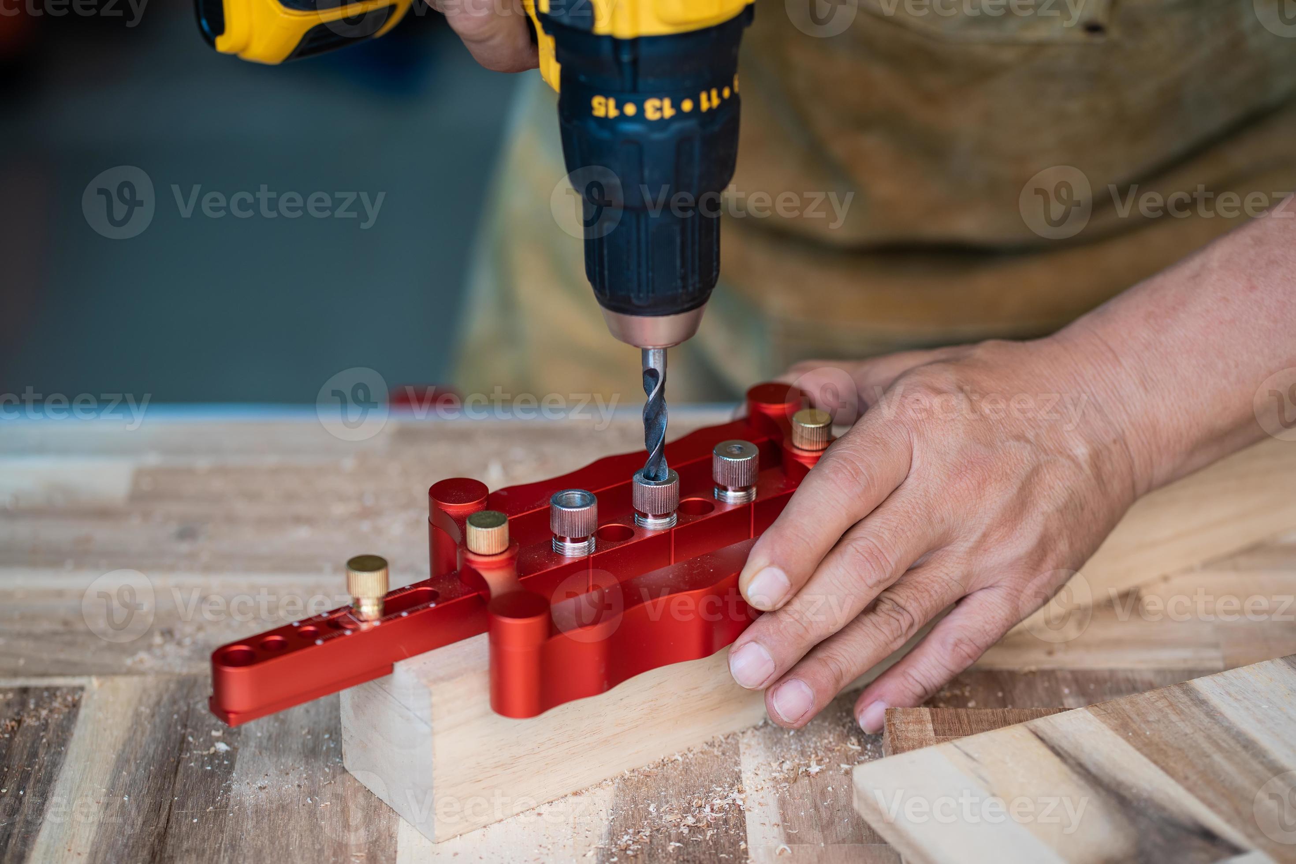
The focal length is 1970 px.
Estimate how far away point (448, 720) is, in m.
0.59
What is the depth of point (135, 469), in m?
0.80
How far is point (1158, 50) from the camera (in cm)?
81.5
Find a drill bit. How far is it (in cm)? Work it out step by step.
Position in the image: (655, 415)
Endpoints: (655, 348), (656, 482)
Span in pixels = √((656 − 655)² + (482 − 348)²) = 134 px
Physical span ≈ 4.2 cm
Distance from the camera = focal length × physical span / span in pixels = 1970 × 4.2 / 134 = 61.7 cm
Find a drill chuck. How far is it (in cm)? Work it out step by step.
Position in the image: (649, 165)
Endpoints: (644, 38), (657, 346)
Span in pixels = √((657 − 644)² + (346 − 38)²) = 308 px
Physical span ≈ 8.9 cm
Distance from the camera = focal length × physical span / span in pixels = 1970 × 8.9 / 308 = 56.9 cm
